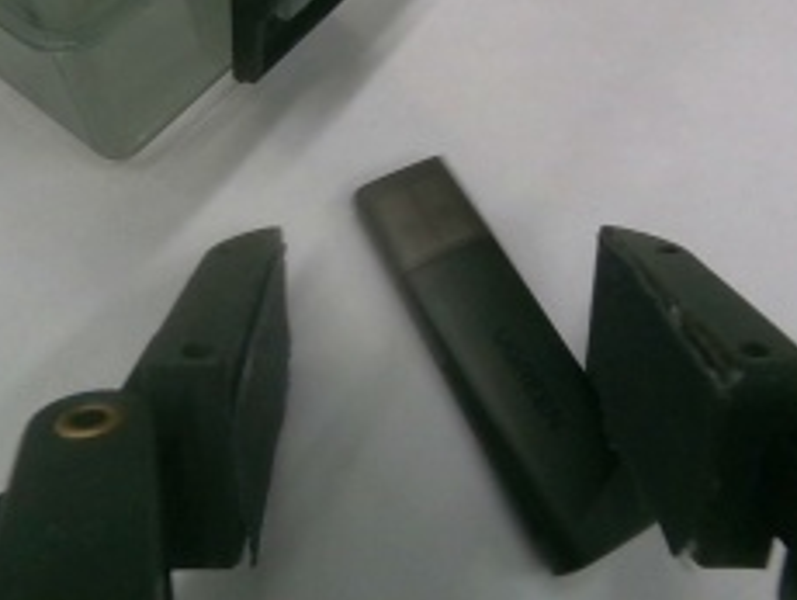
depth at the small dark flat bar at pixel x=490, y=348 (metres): 0.104
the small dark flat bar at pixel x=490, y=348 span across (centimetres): 1.6
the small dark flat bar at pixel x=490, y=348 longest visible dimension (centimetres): 6.0
